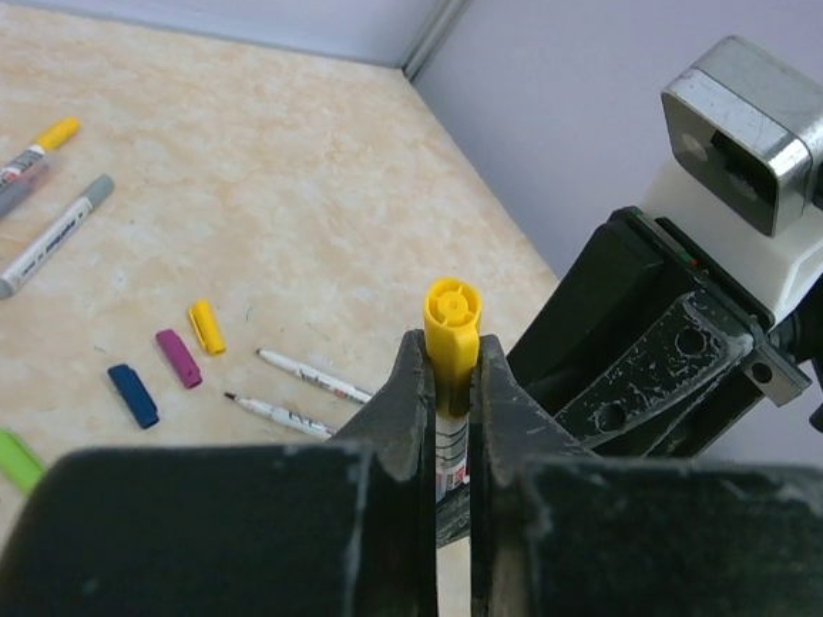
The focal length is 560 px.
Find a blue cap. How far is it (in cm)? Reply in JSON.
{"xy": [126, 378], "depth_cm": 33.1}
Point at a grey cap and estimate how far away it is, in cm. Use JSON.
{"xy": [97, 193], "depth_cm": 39.7}
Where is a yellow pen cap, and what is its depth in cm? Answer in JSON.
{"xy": [201, 317], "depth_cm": 38.6}
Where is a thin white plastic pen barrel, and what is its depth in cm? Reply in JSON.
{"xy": [6, 285], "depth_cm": 32.3}
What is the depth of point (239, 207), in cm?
48.2
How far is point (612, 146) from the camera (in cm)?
70.9
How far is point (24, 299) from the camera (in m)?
0.33
